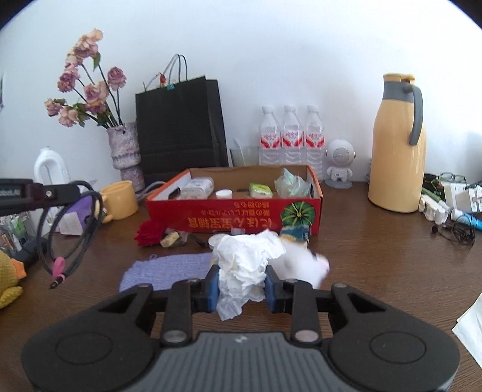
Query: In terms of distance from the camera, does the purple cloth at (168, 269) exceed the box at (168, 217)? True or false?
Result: False.
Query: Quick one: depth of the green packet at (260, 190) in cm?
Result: Approx. 52.4 cm.
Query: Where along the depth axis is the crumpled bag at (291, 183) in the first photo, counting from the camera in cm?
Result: Approx. 49.1 cm.
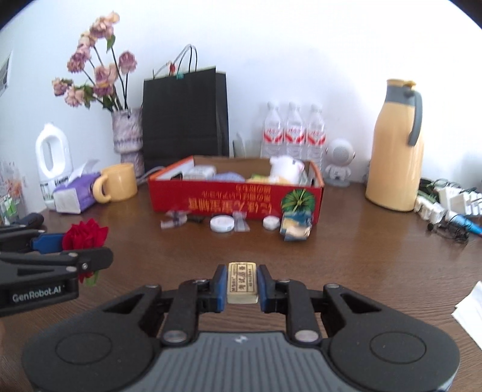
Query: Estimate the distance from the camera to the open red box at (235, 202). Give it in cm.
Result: Approx. 39.4 cm.
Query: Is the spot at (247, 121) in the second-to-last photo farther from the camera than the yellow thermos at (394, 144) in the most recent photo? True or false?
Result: True.
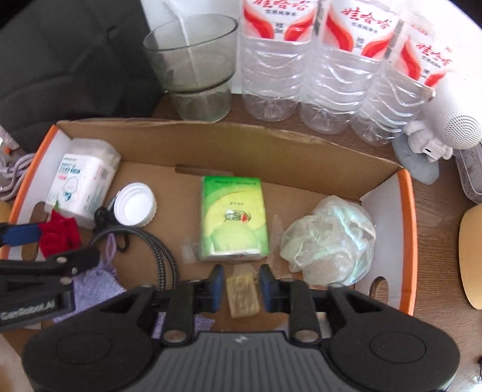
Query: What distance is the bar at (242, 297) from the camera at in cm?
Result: Approx. 16.8 cm.
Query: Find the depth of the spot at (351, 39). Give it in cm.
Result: Approx. 11.2 cm.
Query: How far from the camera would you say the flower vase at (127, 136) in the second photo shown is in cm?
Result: Approx. 63.3 cm.
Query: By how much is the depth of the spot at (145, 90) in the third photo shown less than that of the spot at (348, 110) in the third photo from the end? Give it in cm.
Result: 33.9 cm.
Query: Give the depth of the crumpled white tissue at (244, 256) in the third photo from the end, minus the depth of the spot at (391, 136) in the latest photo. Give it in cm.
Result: -6.8 cm.
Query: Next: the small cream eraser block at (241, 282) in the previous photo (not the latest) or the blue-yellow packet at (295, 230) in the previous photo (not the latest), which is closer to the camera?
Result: The small cream eraser block.
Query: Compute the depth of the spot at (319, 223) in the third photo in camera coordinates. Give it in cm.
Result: Approx. 13.3 cm.
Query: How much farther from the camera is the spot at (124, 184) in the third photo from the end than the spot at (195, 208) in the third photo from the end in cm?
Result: Approx. 17.1 cm.
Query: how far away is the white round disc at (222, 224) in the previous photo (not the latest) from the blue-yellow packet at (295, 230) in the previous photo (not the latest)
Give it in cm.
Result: Approx. 12.1 cm.
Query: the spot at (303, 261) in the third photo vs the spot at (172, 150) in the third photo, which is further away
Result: The spot at (172, 150) in the third photo.
